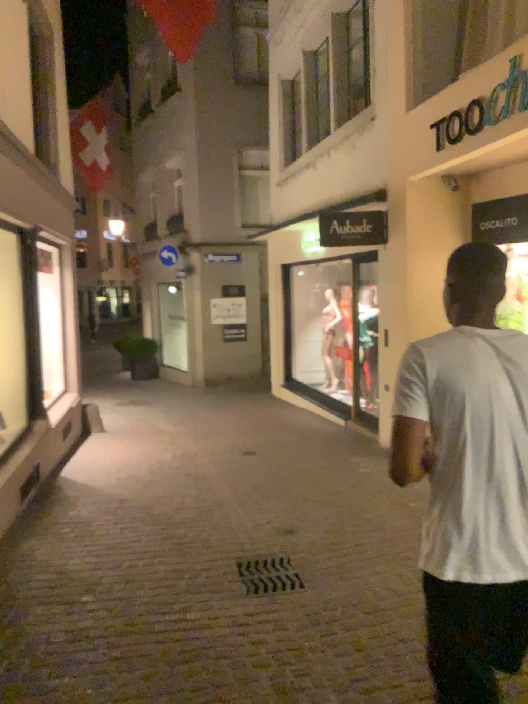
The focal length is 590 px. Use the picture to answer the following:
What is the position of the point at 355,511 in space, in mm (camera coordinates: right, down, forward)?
(716, 1304, 4617)

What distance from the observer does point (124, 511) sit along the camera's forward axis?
4.72m

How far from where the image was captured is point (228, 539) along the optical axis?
164 inches

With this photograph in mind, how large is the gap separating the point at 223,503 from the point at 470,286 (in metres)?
3.69

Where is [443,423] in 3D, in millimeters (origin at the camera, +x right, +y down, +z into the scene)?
(462, 204, 1522)

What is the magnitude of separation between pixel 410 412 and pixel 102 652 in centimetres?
211

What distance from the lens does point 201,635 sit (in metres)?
2.93

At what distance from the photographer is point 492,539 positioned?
1.50 m

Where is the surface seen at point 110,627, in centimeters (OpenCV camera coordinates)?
(-78, 144, 301)

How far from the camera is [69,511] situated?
186 inches

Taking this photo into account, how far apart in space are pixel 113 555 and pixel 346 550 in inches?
60.8

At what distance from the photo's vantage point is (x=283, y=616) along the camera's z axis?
3.12m

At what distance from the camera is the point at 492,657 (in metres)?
1.73

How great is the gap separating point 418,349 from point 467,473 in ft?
1.11

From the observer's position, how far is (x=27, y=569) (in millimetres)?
3688

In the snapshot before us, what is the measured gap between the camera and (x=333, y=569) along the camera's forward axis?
365cm

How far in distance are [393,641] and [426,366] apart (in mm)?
1898
